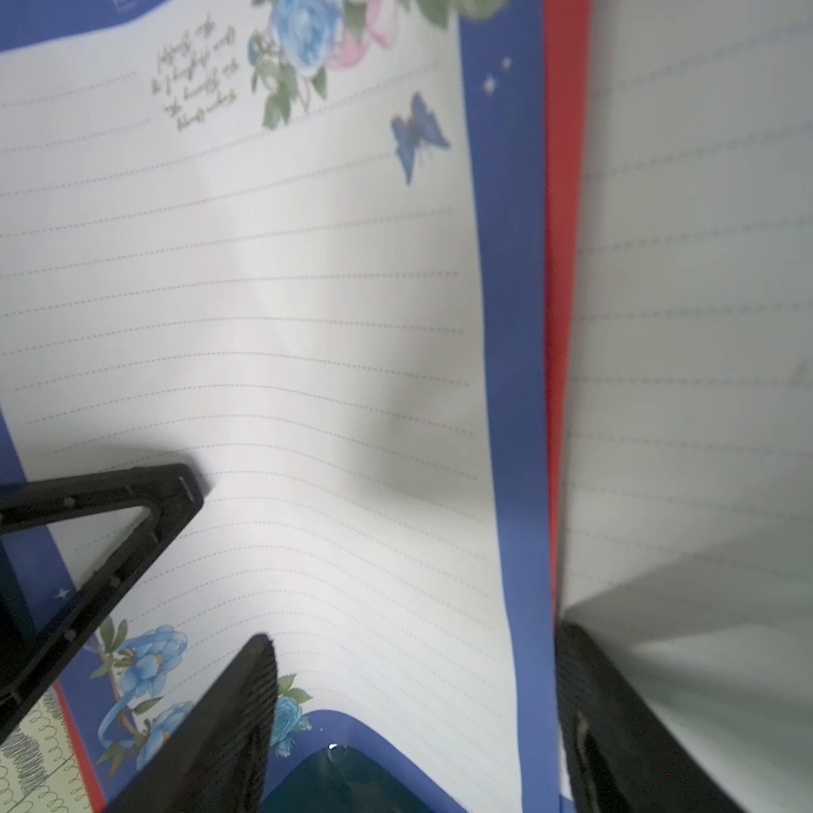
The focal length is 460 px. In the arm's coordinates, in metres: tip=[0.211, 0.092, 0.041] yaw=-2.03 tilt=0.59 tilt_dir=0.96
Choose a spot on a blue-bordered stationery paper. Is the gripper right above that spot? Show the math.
Blue-bordered stationery paper: at (206, 213)
Spot straight below the gripper: (461, 590)
Offset right in the image: about -0.064 m
Offset up in the image: about 0.080 m
Image right, in the arm's axes = (cos(yaw), sin(yaw)) = (cos(-2.03), sin(-2.03)) = (-0.443, -0.896)
Image up, in the arm's axes = (-sin(yaw), cos(yaw)) = (0.896, -0.443)
Move = offset right * image right + offset up * image up = -0.064 * (-0.443, -0.896) + 0.080 * (0.896, -0.443) = (0.100, 0.022) m
Goal = tip + move = (0.211, 0.092) + (0.100, 0.022) = (0.311, 0.114) m
Distance to move = sqrt(0.100^2 + 0.022^2) = 0.102 m
Lined up (within 0.02 m)? 0.102 >= 0.02, so no
